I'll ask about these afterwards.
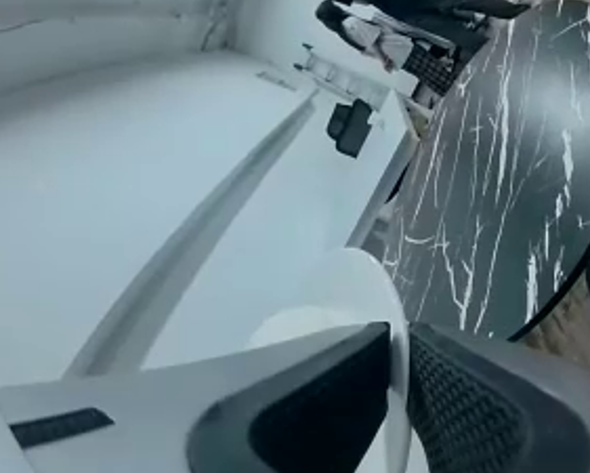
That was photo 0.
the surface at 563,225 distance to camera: 0.9 feet.
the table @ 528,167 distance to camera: 1.2 feet.
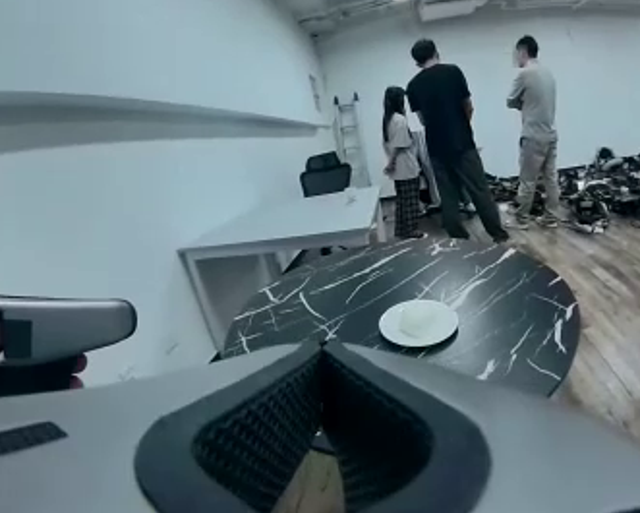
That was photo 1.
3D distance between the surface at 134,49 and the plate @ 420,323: 5.0 feet.
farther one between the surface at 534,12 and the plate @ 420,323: The surface at 534,12.
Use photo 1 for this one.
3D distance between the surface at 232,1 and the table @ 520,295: 8.6 feet.
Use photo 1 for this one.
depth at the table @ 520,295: 1.8 feet.
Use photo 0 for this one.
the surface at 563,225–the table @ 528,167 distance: 0.4 feet.
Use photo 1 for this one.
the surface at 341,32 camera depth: 12.6 feet.
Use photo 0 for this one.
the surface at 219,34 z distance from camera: 13.1 feet.
